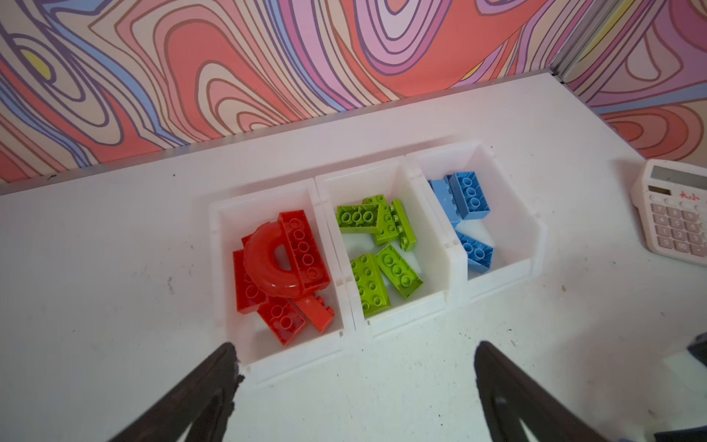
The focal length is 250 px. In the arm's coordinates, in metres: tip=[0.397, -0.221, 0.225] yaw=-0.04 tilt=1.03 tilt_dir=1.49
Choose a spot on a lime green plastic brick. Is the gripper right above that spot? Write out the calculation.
Lime green plastic brick: at (396, 269)
Where the gripper would land: (340, 375)
Error right in the picture ≈ 0.070 m
Error up in the picture ≈ 0.110 m
Picture right, in the arm's axes = (cos(yaw), sin(yaw)) = (cos(-0.04), sin(-0.04)) = (0.999, -0.040)
Picture up, in the arm's axes = (-sin(yaw), cos(yaw)) = (0.040, 0.999)
Move = error right × picture right + error up × picture up = 0.070 × (0.999, -0.040) + 0.110 × (0.040, 0.999) = (0.074, 0.107) m
Target = tip + move = (0.397, -0.221) + (0.074, 0.107) = (0.471, -0.114) m
Length of the move = √(0.074² + 0.107²) = 0.130 m
Lined up (within 0.02 m)? 0.130 ≥ 0.02, so no
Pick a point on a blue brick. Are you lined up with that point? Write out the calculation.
Blue brick: at (472, 206)
Where the gripper would land: (340, 375)
Error right in the picture ≈ 0.172 m
Error up in the picture ≈ 0.179 m
Picture right, in the arm's axes = (cos(yaw), sin(yaw)) = (cos(-0.04), sin(-0.04)) = (0.999, -0.040)
Picture up, in the arm's axes = (-sin(yaw), cos(yaw)) = (0.040, 0.999)
Move = error right × picture right + error up × picture up = 0.172 × (0.999, -0.040) + 0.179 × (0.040, 0.999) = (0.179, 0.172) m
Target = tip + move = (0.397, -0.221) + (0.179, 0.172) = (0.576, -0.049) m
Length of the move = √(0.179² + 0.172²) = 0.248 m
Lined up (within 0.02 m)? 0.248 ≥ 0.02, so no
